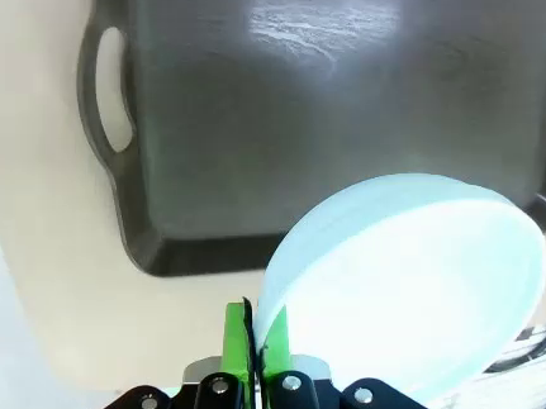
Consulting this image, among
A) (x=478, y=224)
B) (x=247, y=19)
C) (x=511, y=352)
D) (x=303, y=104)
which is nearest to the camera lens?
(x=478, y=224)

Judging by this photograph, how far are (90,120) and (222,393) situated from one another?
0.225 metres

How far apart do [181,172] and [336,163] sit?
11.7 centimetres

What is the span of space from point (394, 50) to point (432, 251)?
0.655 ft

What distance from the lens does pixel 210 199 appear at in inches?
13.78

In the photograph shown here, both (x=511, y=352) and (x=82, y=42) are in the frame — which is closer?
(x=82, y=42)

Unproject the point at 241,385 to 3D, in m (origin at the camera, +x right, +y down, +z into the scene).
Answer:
(-0.008, 0.045, 0.109)

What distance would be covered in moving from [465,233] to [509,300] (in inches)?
1.55

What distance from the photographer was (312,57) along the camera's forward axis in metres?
0.309

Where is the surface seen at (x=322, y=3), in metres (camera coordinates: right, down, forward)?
(0.033, -0.138, 0.293)

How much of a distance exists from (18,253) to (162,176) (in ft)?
0.491

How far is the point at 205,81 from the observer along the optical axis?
0.308 metres

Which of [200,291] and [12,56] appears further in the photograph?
[200,291]

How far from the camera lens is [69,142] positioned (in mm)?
315

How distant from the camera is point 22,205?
1.089 ft

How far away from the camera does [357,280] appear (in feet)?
0.568

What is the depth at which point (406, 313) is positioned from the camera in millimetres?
183

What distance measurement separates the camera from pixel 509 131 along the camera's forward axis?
358 millimetres

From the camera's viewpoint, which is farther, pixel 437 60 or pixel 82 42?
pixel 437 60

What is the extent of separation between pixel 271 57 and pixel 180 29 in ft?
0.214

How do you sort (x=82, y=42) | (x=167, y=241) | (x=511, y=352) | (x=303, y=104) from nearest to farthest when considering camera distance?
(x=82, y=42) → (x=303, y=104) → (x=167, y=241) → (x=511, y=352)

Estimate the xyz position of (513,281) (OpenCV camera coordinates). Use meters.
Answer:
(0.093, 0.030, 0.160)

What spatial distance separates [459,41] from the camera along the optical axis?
0.316 meters
